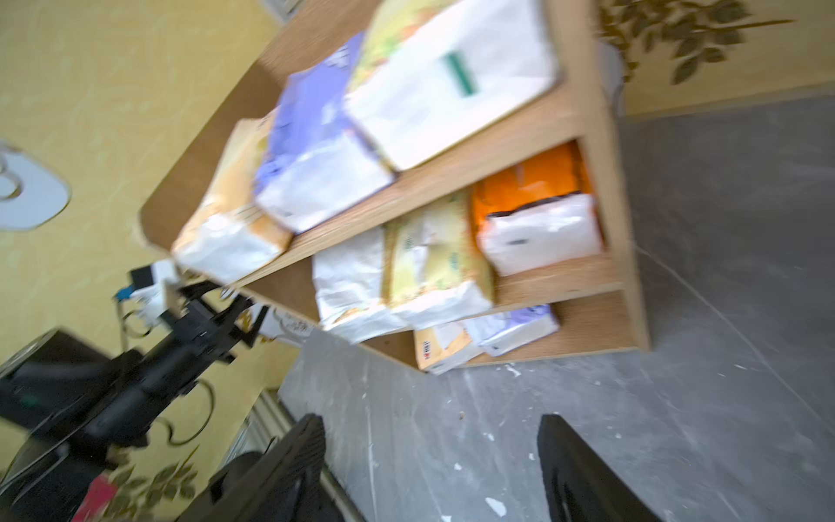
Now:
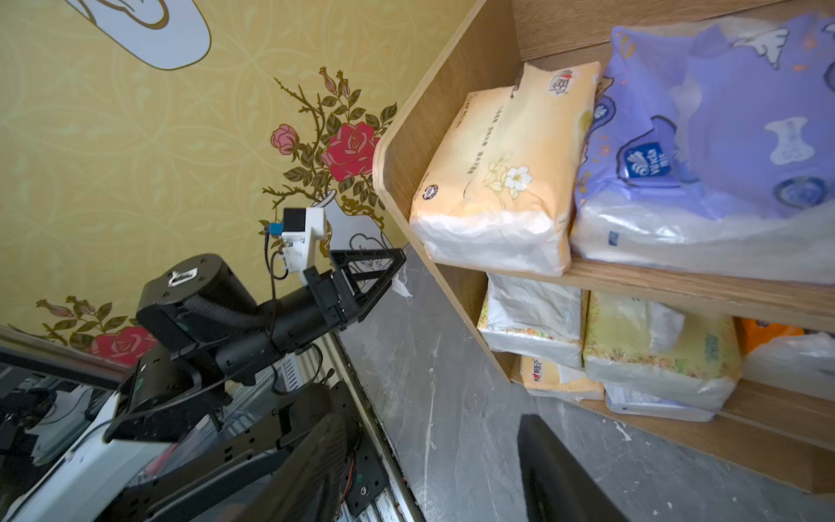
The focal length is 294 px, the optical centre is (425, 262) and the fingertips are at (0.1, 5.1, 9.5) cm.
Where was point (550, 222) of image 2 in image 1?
[225, 217]
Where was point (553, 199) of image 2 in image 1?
[226, 203]
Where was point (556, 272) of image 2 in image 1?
[276, 250]
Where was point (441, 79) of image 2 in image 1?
[193, 152]
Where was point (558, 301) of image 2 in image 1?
[367, 278]
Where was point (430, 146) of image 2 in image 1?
[196, 201]
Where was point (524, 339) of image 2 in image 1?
[355, 320]
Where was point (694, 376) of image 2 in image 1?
[450, 287]
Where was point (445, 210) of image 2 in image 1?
[186, 240]
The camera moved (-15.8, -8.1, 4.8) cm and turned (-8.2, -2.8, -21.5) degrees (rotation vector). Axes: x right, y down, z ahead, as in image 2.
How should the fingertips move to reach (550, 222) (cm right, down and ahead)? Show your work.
Same point in image 1: (225, 217)
Lens distortion: small
Without the rotation = (225, 217) rotated by (8.2, 2.8, 21.5) degrees = (274, 106)
Shift in x = 274 - 550 = -276 px
Pixels from centre = 274 - 425 = -151 px
Depth = (focal length · move right - pixels from centre · move ahead) / shift = (294 · (-15.8) - (-151) · 4.8) / (-276) = (-4645.2 - (-724.8)) / (-276) = -3920.4 / (-276) = 14.2 cm
Right of the camera = (x - centre x) · depth / focal length = (550 - 425) · 14.2 / 294 = 6.0 cm
Down from the camera = (y - centre y) · depth / focal length = (222 - 262) · 14.2 / 294 = -1.9 cm
From the fingertips = (right, down, depth) - fingertips = (6.0, -1.9, 14.2) - (0.1, 5.1, 9.5) = (5.9, -7.0, 4.7) cm
Would the fingertips close on that exact spot? no
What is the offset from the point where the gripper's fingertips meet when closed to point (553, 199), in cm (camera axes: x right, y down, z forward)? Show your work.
Same point in image 1: (226, 203)
Lens distortion: small
Without the rotation = (226, 203) rotated by (8.2, 2.8, 21.5) degrees = (279, 92)
Shift in x = 279 - 553 = -274 px
Pixels from centre = 279 - 425 = -146 px
Depth = (focal length · move right - pixels from centre · move ahead) / shift = (294 · (-15.8) - (-146) · 4.8) / (-274) = (-4645.2 - (-700.8)) / (-274) = -3944.4 / (-274) = 14.4 cm
Right of the camera ≈ 6.2 cm
Down from the camera ≈ -2.9 cm
From the fingertips = (right, down, depth) - fingertips = (6.2, -2.9, 14.4) - (0.1, 5.1, 9.5) = (6.1, -8.0, 4.9) cm
Would the fingertips close on that exact spot? no
